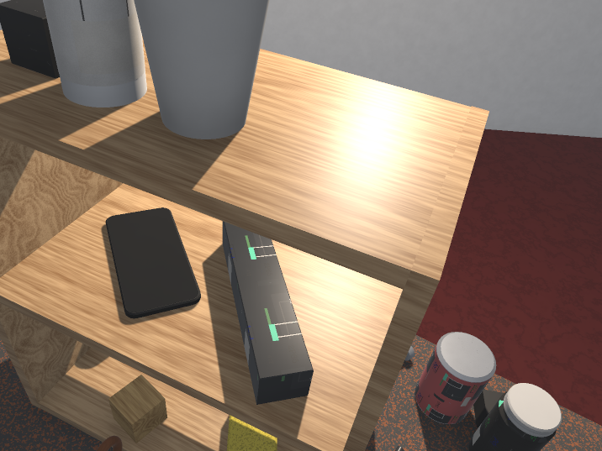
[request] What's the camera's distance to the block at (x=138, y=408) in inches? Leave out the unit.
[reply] 21.9
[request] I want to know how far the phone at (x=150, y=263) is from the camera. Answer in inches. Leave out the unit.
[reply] 19.6
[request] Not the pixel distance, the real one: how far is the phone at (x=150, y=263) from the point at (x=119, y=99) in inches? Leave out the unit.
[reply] 8.3
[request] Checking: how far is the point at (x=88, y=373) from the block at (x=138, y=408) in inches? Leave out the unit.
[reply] 4.7
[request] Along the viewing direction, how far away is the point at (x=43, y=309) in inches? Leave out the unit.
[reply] 17.6
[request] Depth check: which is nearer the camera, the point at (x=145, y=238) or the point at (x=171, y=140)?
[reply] point at (x=171, y=140)
